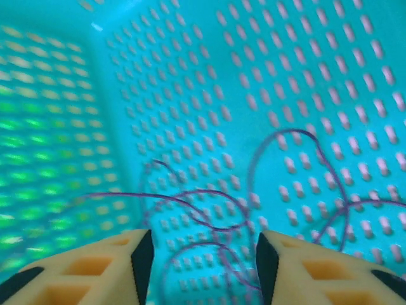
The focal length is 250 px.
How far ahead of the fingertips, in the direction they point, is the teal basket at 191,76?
4.3 inches
